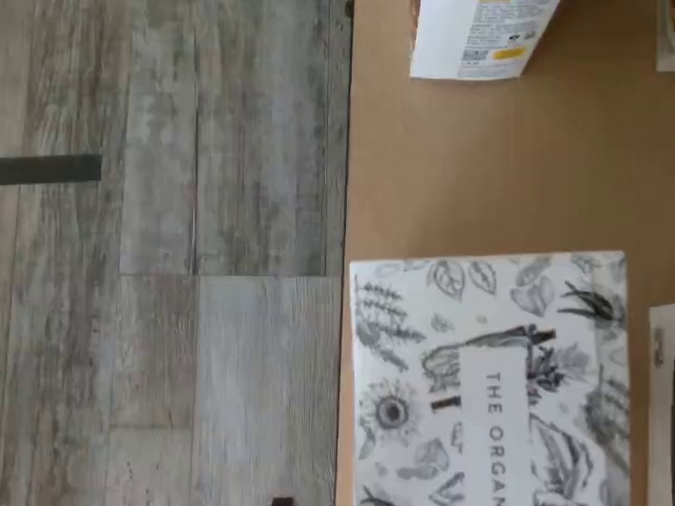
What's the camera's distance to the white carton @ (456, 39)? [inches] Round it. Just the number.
11

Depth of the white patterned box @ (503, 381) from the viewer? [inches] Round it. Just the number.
6

